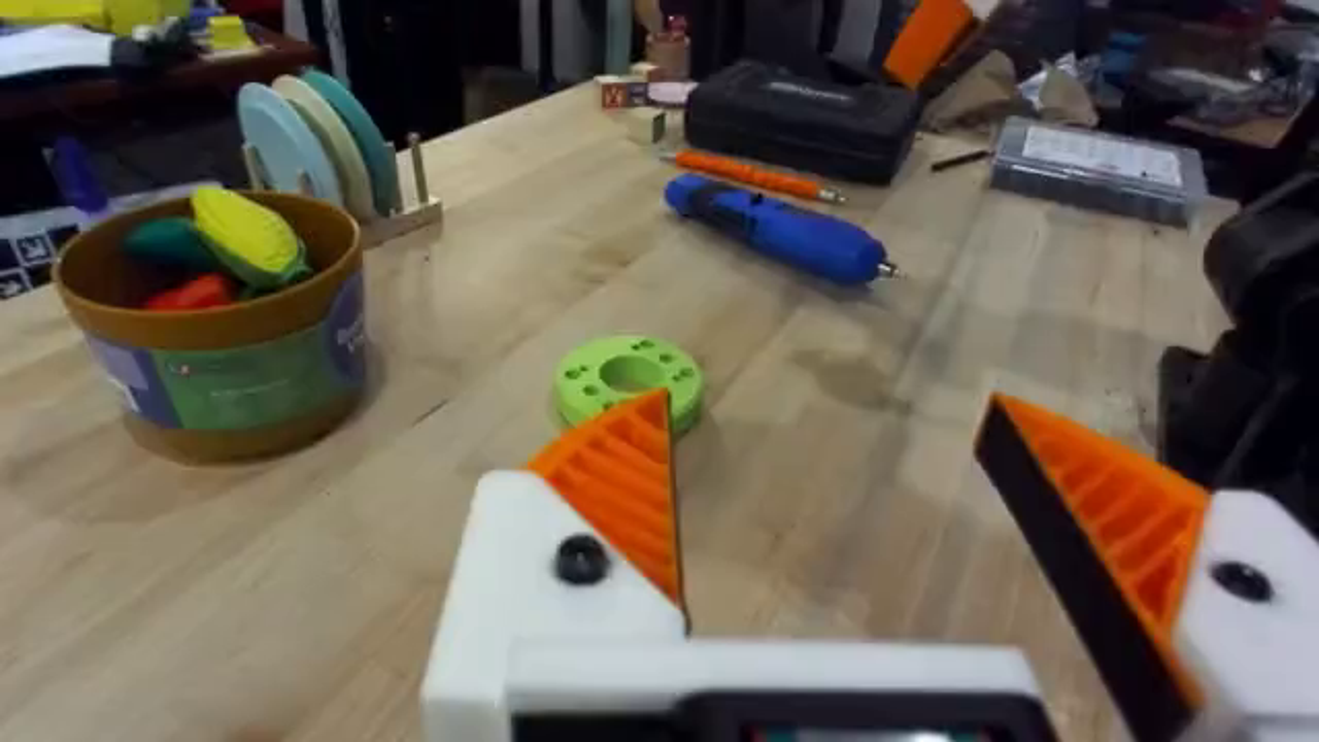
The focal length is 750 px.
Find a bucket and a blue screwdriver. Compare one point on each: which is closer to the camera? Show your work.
Bucket: at (227, 353), depth ≈ 35.1 cm
Blue screwdriver: at (780, 227), depth ≈ 59.6 cm
Comparison: 35.1 < 59.6
Closer: bucket
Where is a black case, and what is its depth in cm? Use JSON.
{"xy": [802, 114], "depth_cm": 76.9}
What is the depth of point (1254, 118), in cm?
117.3
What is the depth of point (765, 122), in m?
0.777
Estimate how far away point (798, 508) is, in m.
0.397
